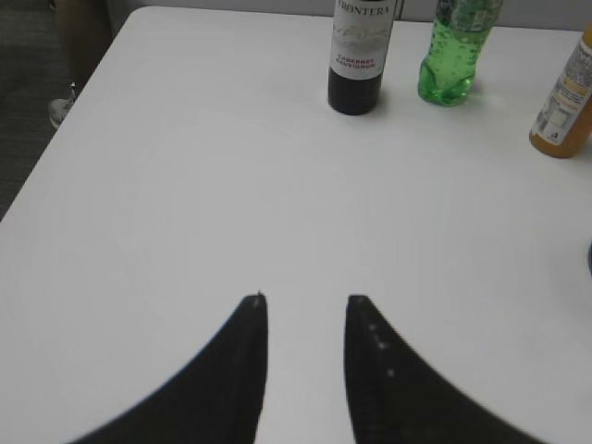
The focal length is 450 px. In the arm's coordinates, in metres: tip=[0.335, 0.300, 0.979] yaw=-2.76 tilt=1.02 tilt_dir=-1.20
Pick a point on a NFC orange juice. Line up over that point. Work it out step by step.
NFC orange juice: at (565, 97)
Going straight down, the gripper lands: below the image
Gap right in the image: about 0.254 m
Gap up in the image: about 0.309 m
Image right, in the arm's axes = (cos(yaw), sin(yaw)) = (cos(-2.76), sin(-2.76)) = (-0.928, -0.372)
Image up, in the arm's axes = (-sin(yaw), cos(yaw)) = (0.372, -0.928)
Move = gap right * image right + gap up * image up = 0.254 * (-0.928, -0.372) + 0.309 * (0.372, -0.928) = (-0.121, -0.381) m
New position = tip + move = (0.335, 0.300) + (-0.121, -0.381) = (0.214, -0.081) m
Distance to move = sqrt((-0.121)^2 + (-0.381)^2) = 0.400 m
Lined up before the move (within 0.02 m)? 0.400 >= 0.02, so no
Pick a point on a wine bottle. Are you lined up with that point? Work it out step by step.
Wine bottle: at (359, 51)
Going straight down, the gripper lands: below the image
Gap right in the image: about 0.060 m
Gap up in the image: about 0.368 m
Image right, in the arm's axes = (cos(yaw), sin(yaw)) = (cos(-2.76), sin(-2.76)) = (-0.928, -0.372)
Image up, in the arm's axes = (-sin(yaw), cos(yaw)) = (0.372, -0.928)
Move = gap right * image right + gap up * image up = 0.060 * (-0.928, -0.372) + 0.368 * (0.372, -0.928) = (0.081, -0.364) m
New position = tip + move = (0.335, 0.300) + (0.081, -0.364) = (0.416, -0.064) m
Distance to move = sqrt(0.081^2 + (-0.364)^2) = 0.373 m
Lined up (within 0.02 m)? 0.373 >= 0.02, so no
